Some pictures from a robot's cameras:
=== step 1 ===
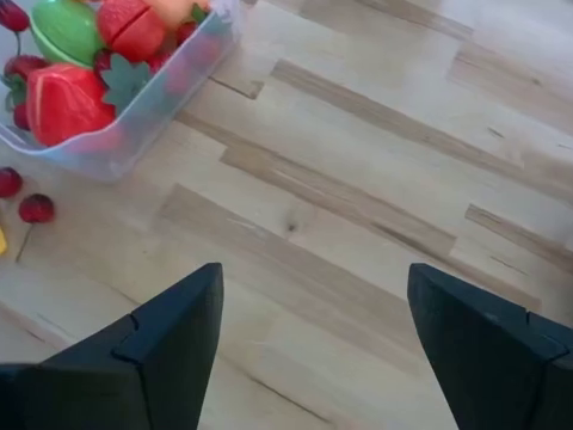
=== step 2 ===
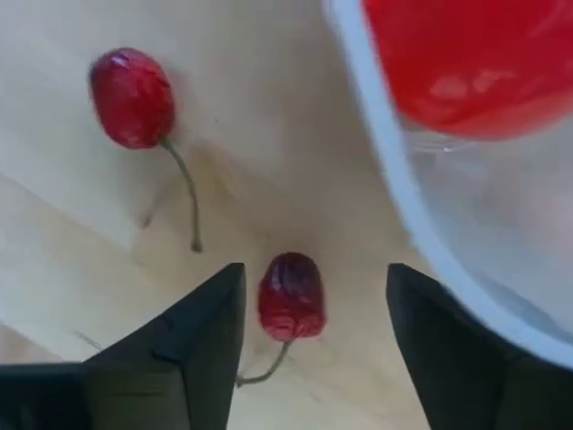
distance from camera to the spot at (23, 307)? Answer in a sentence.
Its depth is about 12.9 centimetres.
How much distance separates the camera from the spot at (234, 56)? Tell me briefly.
About 10.6 centimetres from the camera.
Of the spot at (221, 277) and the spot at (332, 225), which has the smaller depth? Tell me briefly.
Closer: the spot at (221, 277)
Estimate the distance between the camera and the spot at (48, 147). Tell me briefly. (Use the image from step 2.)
Looks like 11.6 centimetres.
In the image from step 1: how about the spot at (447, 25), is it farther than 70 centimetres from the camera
No.
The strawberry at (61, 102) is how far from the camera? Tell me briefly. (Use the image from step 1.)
Maybe 25.3 centimetres.
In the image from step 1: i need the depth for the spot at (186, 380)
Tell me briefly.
Estimated at 7.6 centimetres.
